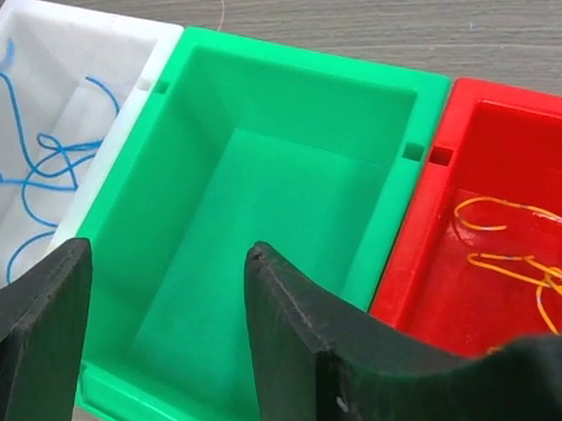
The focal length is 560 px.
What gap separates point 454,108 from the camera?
0.22 meters

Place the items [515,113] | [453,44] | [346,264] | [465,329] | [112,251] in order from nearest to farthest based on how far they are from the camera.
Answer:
[515,113] < [112,251] < [465,329] < [346,264] < [453,44]

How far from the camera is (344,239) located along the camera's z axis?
0.29m

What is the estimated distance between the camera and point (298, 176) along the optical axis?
12.11 inches

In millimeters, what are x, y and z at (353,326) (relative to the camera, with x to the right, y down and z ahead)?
(11, 18, 92)

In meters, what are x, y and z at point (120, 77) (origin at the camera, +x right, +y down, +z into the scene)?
(-0.094, -0.079, 0.318)

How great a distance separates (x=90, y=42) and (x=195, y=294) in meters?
0.15

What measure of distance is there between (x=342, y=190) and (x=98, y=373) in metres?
0.15

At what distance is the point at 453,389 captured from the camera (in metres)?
0.05

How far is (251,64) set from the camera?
253 millimetres

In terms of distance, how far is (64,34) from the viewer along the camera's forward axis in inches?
11.58

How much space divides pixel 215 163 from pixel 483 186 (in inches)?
5.26

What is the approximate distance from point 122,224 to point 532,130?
166mm

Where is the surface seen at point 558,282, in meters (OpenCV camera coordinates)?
(0.113, 0.030, 0.260)

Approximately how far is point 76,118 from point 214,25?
109mm

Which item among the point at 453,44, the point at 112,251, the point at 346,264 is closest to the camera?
the point at 112,251

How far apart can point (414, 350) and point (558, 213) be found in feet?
0.71

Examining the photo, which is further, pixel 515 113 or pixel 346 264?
pixel 346 264

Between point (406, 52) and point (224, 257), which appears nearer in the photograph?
point (224, 257)

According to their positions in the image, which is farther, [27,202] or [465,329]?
[27,202]

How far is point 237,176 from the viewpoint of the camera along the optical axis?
0.31 meters

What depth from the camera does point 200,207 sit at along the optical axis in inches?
12.21

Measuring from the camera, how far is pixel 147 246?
0.892 feet
